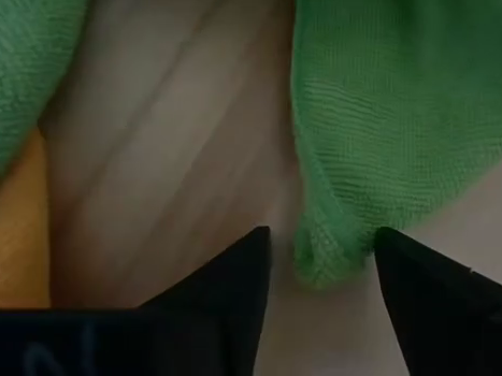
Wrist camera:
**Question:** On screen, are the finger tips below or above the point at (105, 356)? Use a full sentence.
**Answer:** The finger tips appear above the point at (105, 356) in the image.

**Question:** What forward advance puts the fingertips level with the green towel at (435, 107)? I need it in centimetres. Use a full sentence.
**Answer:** The gripper's remaining advance to be level with the green towel at (435, 107) is 2.4 centimetres.

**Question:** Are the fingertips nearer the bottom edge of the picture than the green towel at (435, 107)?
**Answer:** Yes.

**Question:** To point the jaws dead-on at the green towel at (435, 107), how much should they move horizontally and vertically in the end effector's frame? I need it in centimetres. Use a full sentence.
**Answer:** The in-plane displacement between the gripper axis and the green towel at (435, 107) amounts to 3.7 centimetres to the right and 4.0 centimetres up.

